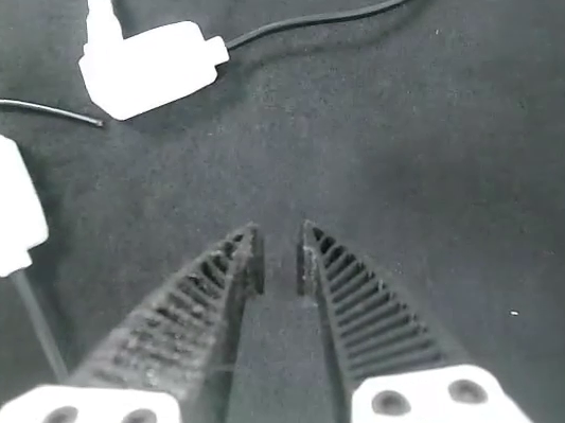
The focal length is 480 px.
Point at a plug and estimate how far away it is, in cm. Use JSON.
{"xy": [138, 73], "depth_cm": 19.7}
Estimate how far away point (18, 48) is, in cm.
22.1
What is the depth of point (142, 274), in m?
0.208
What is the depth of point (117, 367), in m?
0.083
